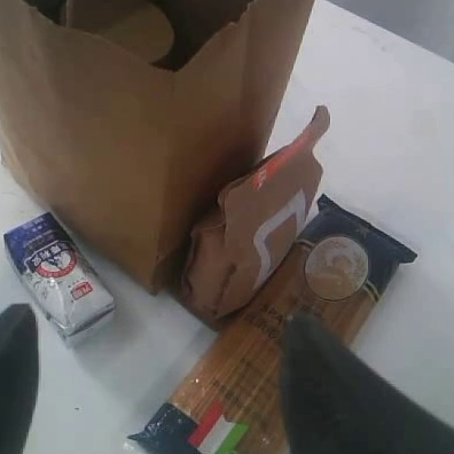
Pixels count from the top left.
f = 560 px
move to the round tan lid at 133,18 in tool frame: Left by 20 millimeters, up by 53 millimeters and forward by 378 millimeters
